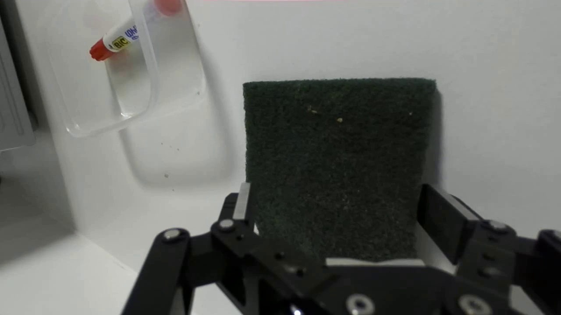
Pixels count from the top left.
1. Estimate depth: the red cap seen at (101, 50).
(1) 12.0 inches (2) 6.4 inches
(1)
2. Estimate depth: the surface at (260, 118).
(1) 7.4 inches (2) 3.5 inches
(1)
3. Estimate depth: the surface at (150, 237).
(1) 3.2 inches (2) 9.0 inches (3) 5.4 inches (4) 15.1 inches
(4)
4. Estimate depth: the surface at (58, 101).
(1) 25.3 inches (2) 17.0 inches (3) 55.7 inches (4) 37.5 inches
(2)
